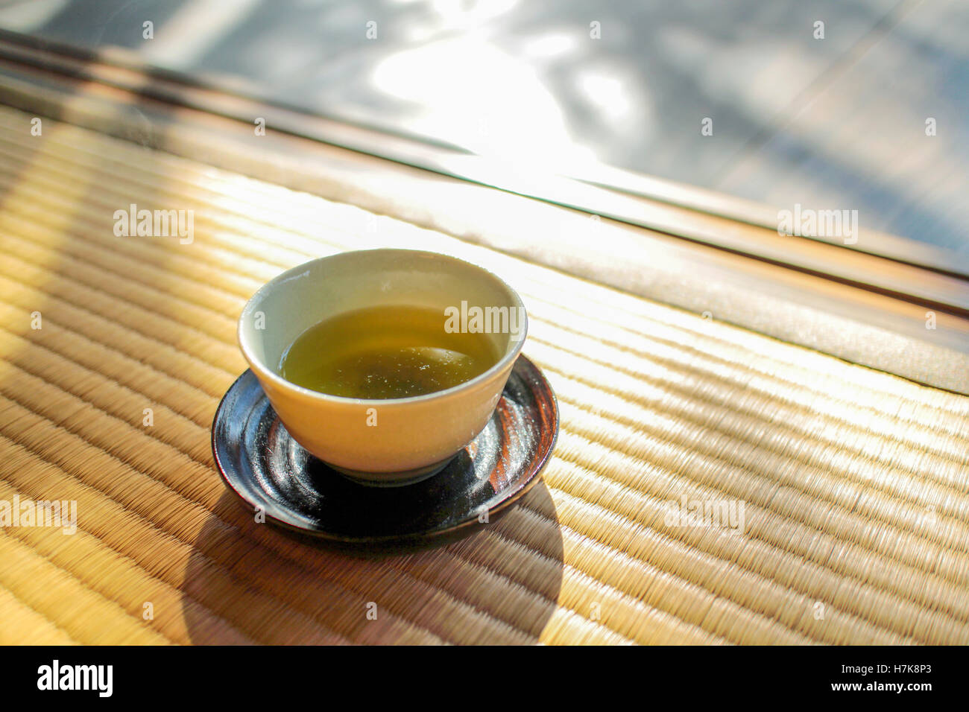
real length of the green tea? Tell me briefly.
Tip to tip, the green tea measures about 7.3 centimeters.
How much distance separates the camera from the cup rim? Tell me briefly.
From where the picture was taken, the cup rim is about 29.9 centimeters away.
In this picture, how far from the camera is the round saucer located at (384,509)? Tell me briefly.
The depth of the round saucer located at (384,509) is 32.8 centimeters.
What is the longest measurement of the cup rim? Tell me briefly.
A ruler laid along the cup rim would read about 8.8 centimeters.
